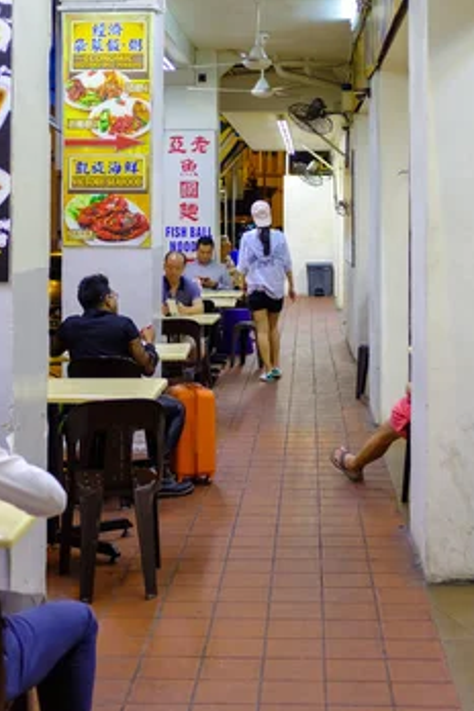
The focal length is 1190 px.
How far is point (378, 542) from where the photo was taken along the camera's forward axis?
619 centimetres

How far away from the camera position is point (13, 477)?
295 cm

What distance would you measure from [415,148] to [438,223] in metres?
0.53

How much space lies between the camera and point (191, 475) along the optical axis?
7.53m

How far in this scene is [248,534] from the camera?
6.37 m

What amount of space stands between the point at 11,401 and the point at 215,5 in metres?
9.81

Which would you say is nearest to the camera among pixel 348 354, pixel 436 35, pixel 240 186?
pixel 436 35

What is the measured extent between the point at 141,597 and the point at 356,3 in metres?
8.67

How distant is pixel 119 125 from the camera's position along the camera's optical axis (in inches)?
364

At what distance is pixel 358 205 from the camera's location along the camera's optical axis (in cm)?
1367

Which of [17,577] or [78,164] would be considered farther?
[78,164]

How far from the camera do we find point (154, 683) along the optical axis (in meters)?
4.28

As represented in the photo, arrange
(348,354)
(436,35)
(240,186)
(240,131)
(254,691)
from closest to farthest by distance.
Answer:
(254,691) < (436,35) < (348,354) < (240,131) < (240,186)

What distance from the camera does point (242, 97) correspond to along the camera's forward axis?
19.7m

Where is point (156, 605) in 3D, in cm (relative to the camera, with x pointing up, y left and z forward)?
(-107, 35, 515)

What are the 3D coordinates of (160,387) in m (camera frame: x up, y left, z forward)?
(-0.16, 0.39, 5.99)

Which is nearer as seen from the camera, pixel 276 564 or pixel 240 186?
pixel 276 564

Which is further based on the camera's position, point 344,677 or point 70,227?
point 70,227

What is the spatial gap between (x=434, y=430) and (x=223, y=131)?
17.3 m

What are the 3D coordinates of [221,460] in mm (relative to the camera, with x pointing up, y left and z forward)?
(-725, 107, 8285)

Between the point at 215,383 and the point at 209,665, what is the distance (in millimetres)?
7733

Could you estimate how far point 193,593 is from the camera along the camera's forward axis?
5331 millimetres

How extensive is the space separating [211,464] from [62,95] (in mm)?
3486
